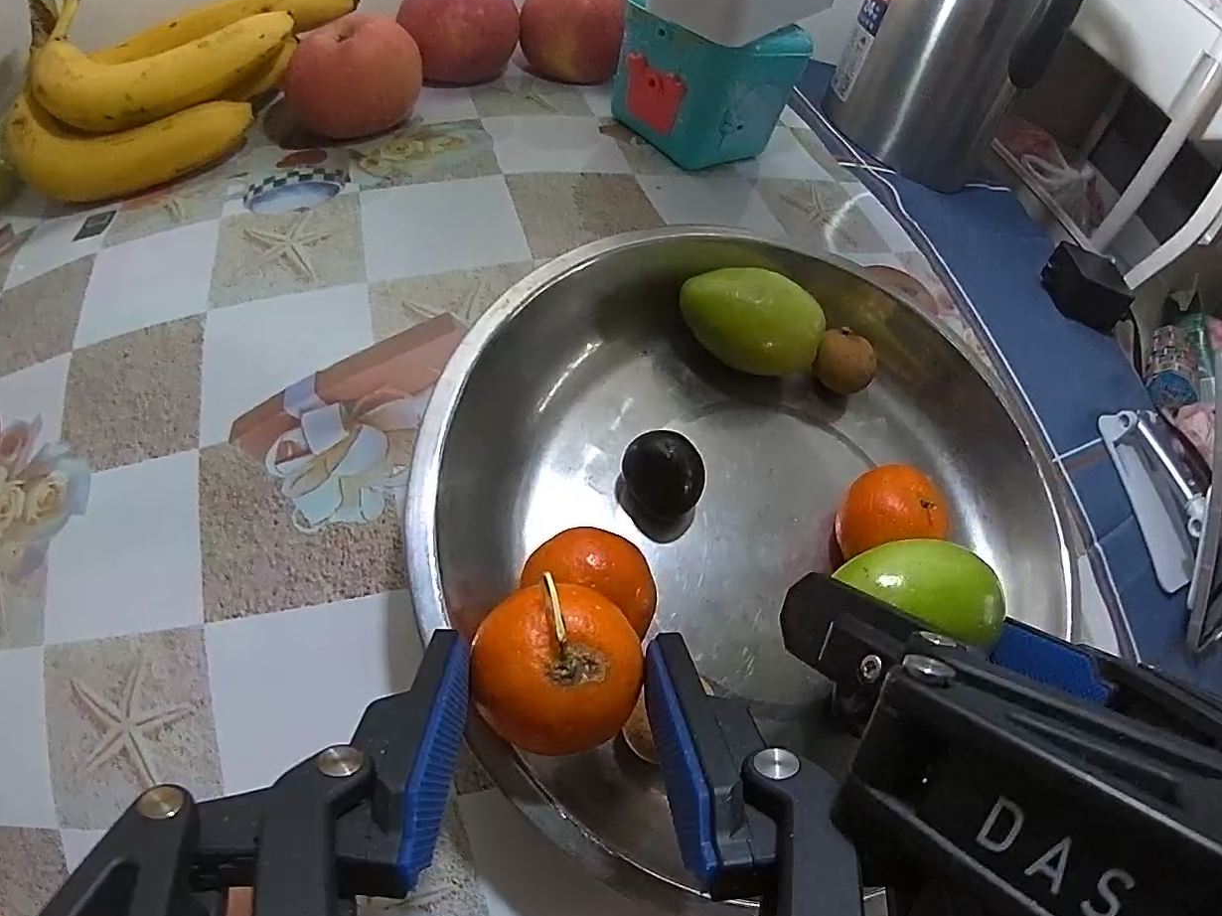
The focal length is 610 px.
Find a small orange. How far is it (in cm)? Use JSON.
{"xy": [552, 694], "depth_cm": 10.9}
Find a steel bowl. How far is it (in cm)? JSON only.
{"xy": [586, 358], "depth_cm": 21.0}
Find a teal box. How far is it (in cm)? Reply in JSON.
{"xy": [707, 102], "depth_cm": 24.6}
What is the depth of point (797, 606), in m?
0.126
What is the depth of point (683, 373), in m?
0.221
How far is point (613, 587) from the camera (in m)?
0.151
